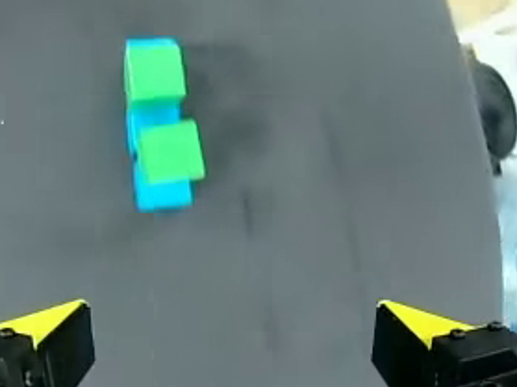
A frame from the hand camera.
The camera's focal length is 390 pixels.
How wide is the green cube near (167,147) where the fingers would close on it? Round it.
Roughly 0.03 m
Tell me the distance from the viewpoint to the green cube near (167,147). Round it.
Roughly 0.20 m
